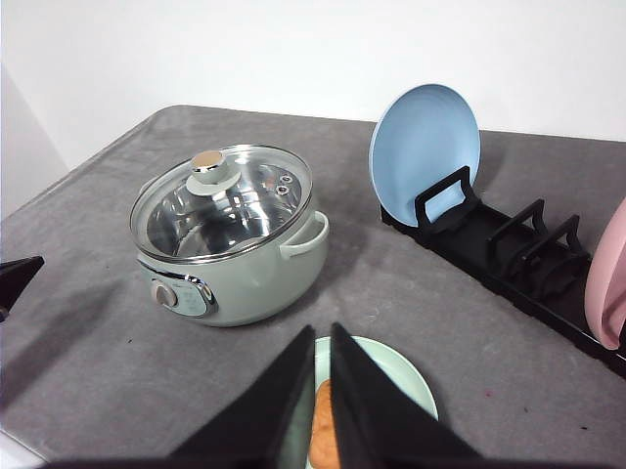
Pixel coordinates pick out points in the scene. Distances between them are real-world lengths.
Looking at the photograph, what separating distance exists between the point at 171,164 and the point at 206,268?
52.5 cm

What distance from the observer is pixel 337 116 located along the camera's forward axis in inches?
38.88

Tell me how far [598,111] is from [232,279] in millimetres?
675

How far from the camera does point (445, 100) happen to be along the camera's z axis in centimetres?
63.2

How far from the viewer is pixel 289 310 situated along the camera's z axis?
592 mm

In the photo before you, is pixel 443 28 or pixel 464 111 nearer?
pixel 464 111

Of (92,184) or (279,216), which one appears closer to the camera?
(279,216)

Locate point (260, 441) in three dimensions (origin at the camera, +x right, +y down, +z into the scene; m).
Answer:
(-0.010, 0.033, 0.071)

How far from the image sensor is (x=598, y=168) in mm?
713

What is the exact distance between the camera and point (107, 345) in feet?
1.958

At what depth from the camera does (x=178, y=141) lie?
1019 mm

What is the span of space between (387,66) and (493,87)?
0.658ft

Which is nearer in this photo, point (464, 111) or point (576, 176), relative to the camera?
point (464, 111)

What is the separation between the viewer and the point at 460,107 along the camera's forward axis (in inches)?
25.25

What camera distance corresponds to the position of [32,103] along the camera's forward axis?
4.829ft

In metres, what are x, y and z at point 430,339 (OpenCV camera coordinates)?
(0.130, 0.126, 0.527)

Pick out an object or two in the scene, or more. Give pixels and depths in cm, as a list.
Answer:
- blue plate [424, 147]: 65.1 cm
- green plate [416, 386]: 46.8 cm

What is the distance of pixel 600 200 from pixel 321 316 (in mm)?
448
